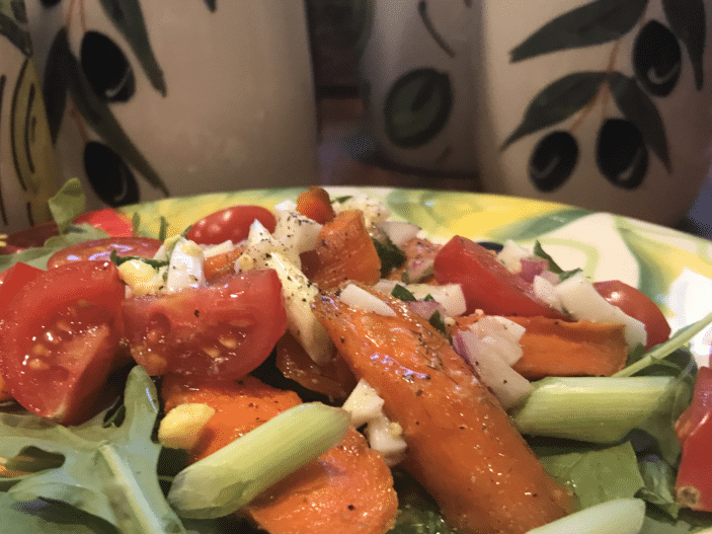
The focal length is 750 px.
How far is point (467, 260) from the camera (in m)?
0.19
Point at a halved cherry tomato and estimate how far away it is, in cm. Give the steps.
Position in the image: (208, 327)
Edge pixels: (131, 341), (284, 310)
Apparent size = sqrt((284 - 131)^2 + (341 - 310)^2) = 156 px
Real size ≈ 3.4 cm
Distance = focal length * real size / apparent size = 750 * 3.4 / 156 = 16.3 cm
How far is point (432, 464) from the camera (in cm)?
14.9
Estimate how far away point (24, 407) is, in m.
0.17
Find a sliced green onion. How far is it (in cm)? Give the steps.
Position in the image: (256, 460)
Edge pixels: (173, 506), (347, 412)
Apparent size = sqrt((347 - 173)^2 + (506 - 412)^2) = 198 px
Real size ≈ 3.7 cm
Distance = focal length * real size / apparent size = 750 * 3.7 / 198 = 14.0 cm
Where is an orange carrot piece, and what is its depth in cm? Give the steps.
Position in the image: (567, 348)
Edge pixels: (457, 321), (627, 352)
Apparent size = sqrt((627 - 457)^2 + (352 - 321)^2) = 173 px
Real size ≈ 4.0 cm
Distance = focal length * real size / apparent size = 750 * 4.0 / 173 = 17.3 cm
